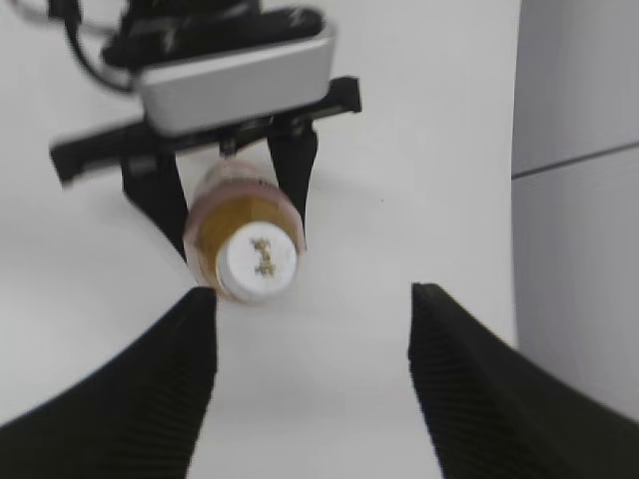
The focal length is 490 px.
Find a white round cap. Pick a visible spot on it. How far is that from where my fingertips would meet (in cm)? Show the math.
Where the fingertips would meet: at (317, 324), depth ≈ 12.1 cm
White round cap: at (258, 258), depth ≈ 19.1 cm
Forward = object depth - fingertip depth = 19.1 - 12.1 = 7.0 cm
Right of the fingertips ≈ -2.4 cm
Down from the fingertips ≈ -1.1 cm
Distance = √(forward² + right² + down²) = √(7.0² + (-2.4)² + (-1.1)²) = 7.5 cm
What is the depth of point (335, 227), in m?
0.47
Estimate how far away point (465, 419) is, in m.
0.09
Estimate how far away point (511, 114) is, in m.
0.61
